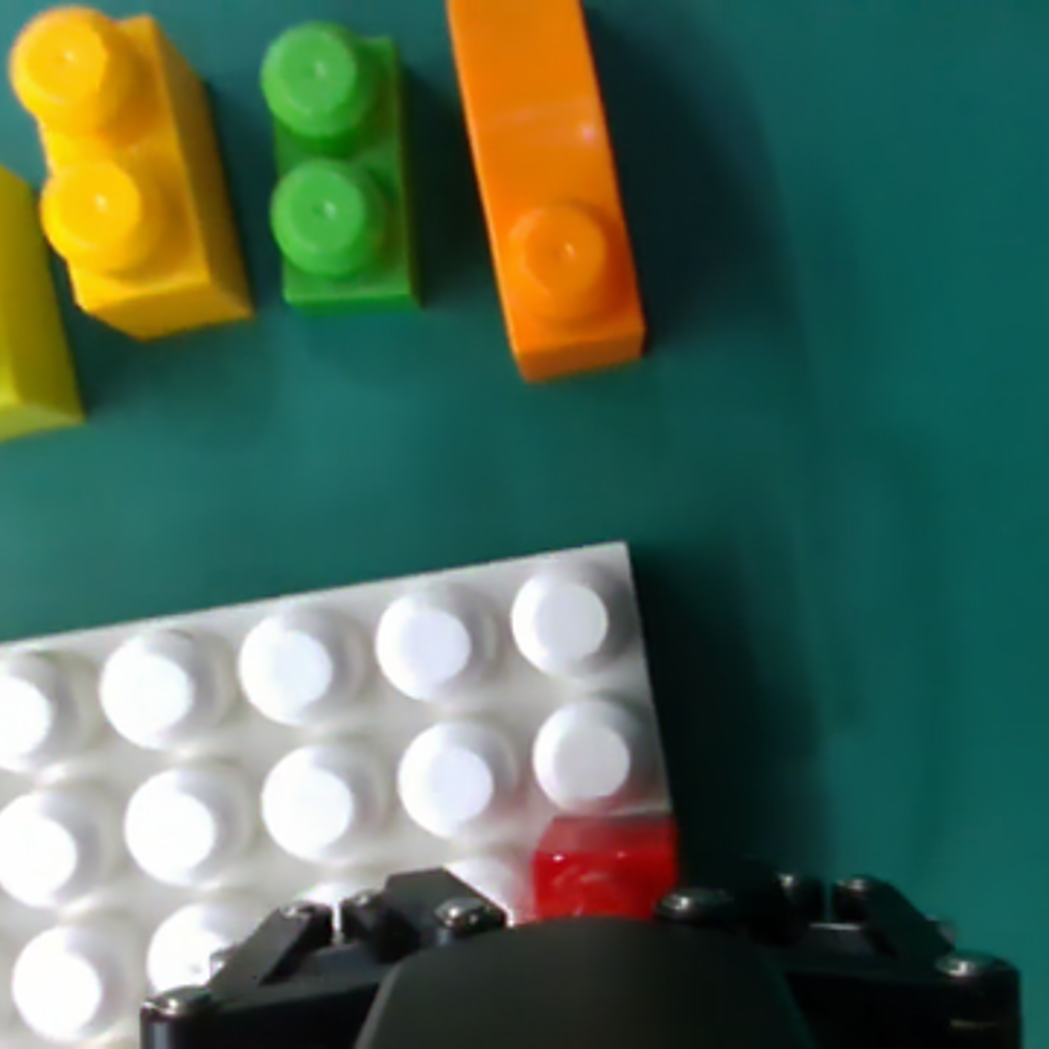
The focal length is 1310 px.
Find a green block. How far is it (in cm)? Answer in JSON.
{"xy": [333, 71], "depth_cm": 30.0}
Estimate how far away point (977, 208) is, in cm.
33.6
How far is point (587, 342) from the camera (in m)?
0.30
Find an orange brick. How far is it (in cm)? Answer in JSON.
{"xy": [514, 112], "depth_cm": 30.3}
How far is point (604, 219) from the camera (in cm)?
29.7
